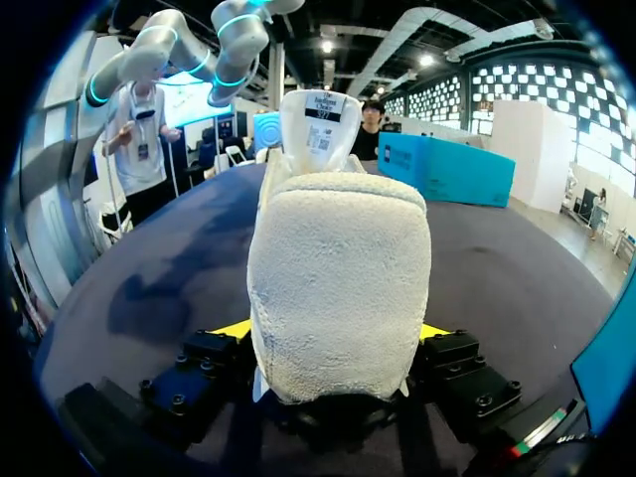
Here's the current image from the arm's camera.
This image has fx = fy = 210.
the spot at pixel (429, 147) vs the spot at pixel (193, 147) closest: spot at pixel (429, 147)
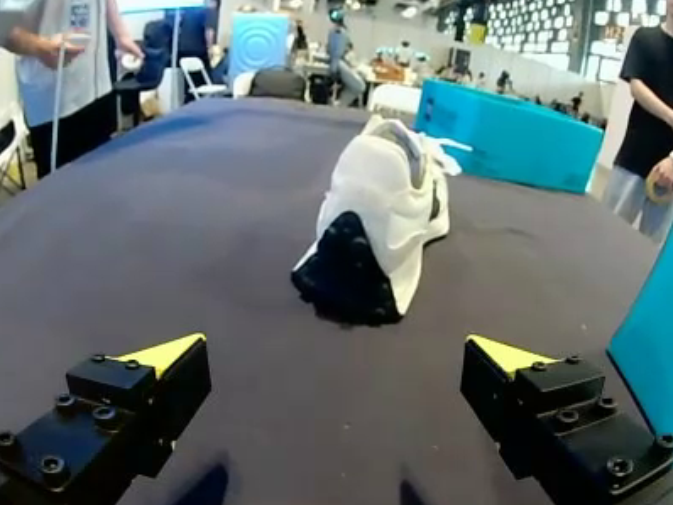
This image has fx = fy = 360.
the spot at pixel (313, 453) vs the spot at pixel (249, 193) closest: spot at pixel (313, 453)
